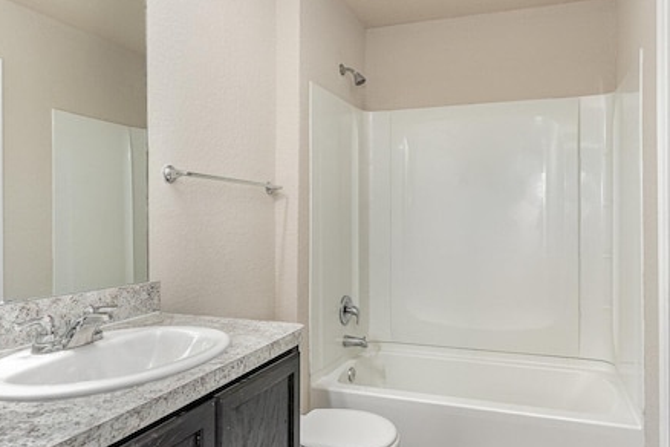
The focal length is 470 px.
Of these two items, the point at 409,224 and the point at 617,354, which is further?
the point at 409,224

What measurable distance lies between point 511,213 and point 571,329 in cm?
72

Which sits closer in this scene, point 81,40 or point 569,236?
point 81,40

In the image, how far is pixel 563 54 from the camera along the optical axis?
2505mm

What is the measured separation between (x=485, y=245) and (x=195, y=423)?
204 cm

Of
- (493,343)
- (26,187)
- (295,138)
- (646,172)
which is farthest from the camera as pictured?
(493,343)

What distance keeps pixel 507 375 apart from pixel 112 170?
2156mm

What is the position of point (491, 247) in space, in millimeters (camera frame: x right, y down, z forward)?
(921, 139, 2642)

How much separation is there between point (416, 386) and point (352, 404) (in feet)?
2.13

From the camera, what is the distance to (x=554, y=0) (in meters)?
2.45

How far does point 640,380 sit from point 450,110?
5.65 feet

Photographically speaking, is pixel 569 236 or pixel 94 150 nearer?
pixel 94 150

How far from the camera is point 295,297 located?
2.21 meters

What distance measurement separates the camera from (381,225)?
9.54 feet

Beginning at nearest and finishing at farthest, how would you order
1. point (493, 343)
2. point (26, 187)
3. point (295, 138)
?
1. point (26, 187)
2. point (295, 138)
3. point (493, 343)

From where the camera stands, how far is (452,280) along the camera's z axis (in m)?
2.74

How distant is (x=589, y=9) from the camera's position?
243 centimetres

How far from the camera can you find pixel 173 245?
1690 mm

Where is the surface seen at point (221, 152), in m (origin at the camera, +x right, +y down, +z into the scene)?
(-0.43, -0.28, 1.90)

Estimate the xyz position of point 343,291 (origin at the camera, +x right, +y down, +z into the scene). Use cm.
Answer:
(6, 38, 265)

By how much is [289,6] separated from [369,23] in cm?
85

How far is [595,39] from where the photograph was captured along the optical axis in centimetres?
242

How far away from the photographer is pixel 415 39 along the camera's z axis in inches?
113
